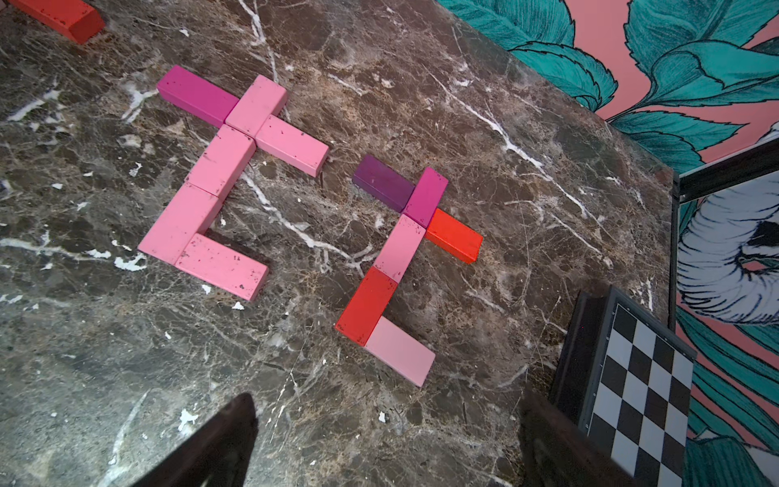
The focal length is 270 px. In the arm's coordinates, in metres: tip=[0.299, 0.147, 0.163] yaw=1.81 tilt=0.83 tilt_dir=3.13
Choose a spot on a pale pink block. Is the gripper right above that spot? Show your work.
Pale pink block: pixel (396, 349)
Spot straight below the gripper: (340, 373)
Error right in the picture ≈ 0.045 m
Error up in the picture ≈ 0.018 m
Picture right, in the arm's axes = (cos(yaw), sin(yaw)) = (cos(1.81), sin(1.81)) = (-0.237, 0.972)
Picture up, in the arm's axes = (-sin(yaw), cos(yaw)) = (-0.972, -0.237)
Move = error right * picture right + error up * picture up = 0.045 * (-0.237, 0.972) + 0.018 * (-0.972, -0.237) = (-0.028, 0.039) m
Target = tip + move = (0.299, 0.147) + (-0.028, 0.039) = (0.271, 0.186) m
Distance to move = sqrt((-0.028)^2 + 0.039^2) = 0.048 m
Lined up (within 0.02 m)? 0.048 >= 0.02, so no
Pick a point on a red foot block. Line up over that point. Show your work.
Red foot block: pixel (358, 320)
Spot straight below the gripper: (340, 373)
Error right in the picture ≈ 0.011 m
Error up in the picture ≈ 0.040 m
Picture right, in the arm's axes = (cos(yaw), sin(yaw)) = (cos(1.81), sin(1.81)) = (-0.237, 0.972)
Picture up, in the arm's axes = (-sin(yaw), cos(yaw)) = (-0.972, -0.237)
Move = error right * picture right + error up * picture up = 0.011 * (-0.237, 0.972) + 0.040 * (-0.972, -0.237) = (-0.041, 0.001) m
Target = tip + move = (0.299, 0.147) + (-0.041, 0.001) = (0.258, 0.148) m
Distance to move = sqrt((-0.041)^2 + 0.001^2) = 0.041 m
Already lined up (within 0.02 m)? 0.041 >= 0.02, so no
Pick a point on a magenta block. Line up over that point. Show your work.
Magenta block: pixel (182, 87)
Spot straight below the gripper: (340, 373)
Error right in the picture ≈ -0.158 m
Error up in the picture ≈ 0.223 m
Picture right, in the arm's axes = (cos(yaw), sin(yaw)) = (cos(1.81), sin(1.81)) = (-0.237, 0.972)
Picture up, in the arm's axes = (-sin(yaw), cos(yaw)) = (-0.972, -0.237)
Move = error right * picture right + error up * picture up = -0.158 * (-0.237, 0.972) + 0.223 * (-0.972, -0.237) = (-0.179, -0.206) m
Target = tip + move = (0.299, 0.147) + (-0.179, -0.206) = (0.120, -0.059) m
Distance to move = sqrt((-0.179)^2 + (-0.206)^2) = 0.273 m
Already lined up (within 0.02 m)? 0.273 >= 0.02, so no
